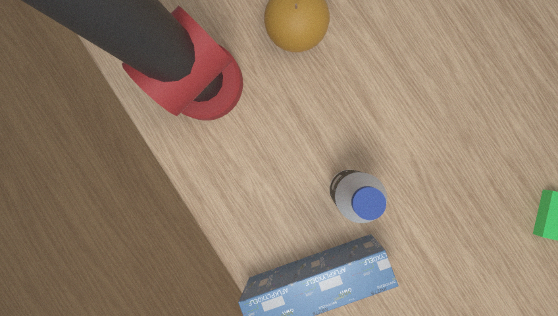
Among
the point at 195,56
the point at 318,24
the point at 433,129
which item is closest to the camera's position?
the point at 195,56

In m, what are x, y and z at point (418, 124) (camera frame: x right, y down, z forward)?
(0.182, -0.043, 0.532)

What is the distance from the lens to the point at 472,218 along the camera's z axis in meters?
0.528

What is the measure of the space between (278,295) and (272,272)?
0.256 feet

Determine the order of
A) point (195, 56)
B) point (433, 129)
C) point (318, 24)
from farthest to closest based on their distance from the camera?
point (433, 129) > point (318, 24) > point (195, 56)

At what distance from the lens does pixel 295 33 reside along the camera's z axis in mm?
475

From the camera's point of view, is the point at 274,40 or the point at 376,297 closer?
the point at 274,40

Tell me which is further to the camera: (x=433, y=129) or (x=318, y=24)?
(x=433, y=129)

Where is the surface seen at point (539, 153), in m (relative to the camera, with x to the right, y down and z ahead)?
(0.332, -0.005, 0.523)

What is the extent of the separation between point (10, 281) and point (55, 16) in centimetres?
128.8

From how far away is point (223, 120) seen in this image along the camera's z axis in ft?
1.795

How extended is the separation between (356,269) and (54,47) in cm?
118.2

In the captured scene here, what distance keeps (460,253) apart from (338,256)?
17.0 centimetres

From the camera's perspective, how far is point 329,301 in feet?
1.461

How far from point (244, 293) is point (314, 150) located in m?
0.200

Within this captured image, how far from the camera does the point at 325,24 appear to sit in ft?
1.593

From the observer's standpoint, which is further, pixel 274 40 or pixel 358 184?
pixel 274 40

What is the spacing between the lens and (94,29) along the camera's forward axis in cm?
26.6

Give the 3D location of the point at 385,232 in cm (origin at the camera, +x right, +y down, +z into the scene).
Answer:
(14.0, 9.7, 53.5)

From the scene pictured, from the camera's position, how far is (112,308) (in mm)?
1222

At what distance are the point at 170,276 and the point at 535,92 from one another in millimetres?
1040

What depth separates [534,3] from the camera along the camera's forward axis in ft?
1.715

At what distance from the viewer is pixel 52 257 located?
123.2 centimetres
